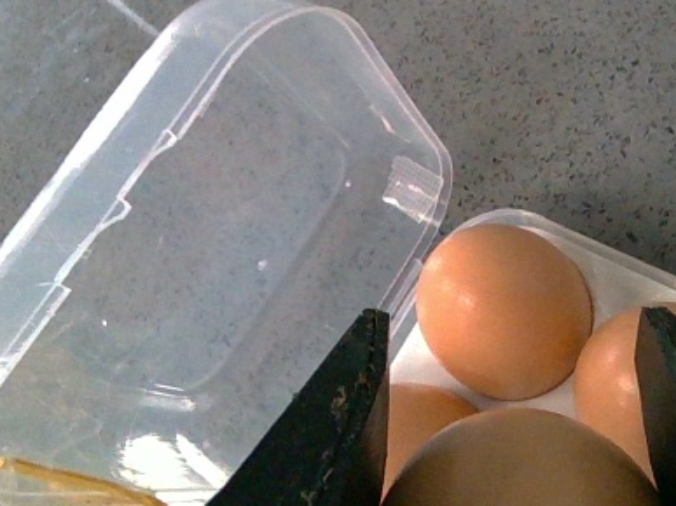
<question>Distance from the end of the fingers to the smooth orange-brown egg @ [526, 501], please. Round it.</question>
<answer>3 cm from the fingertips.</answer>
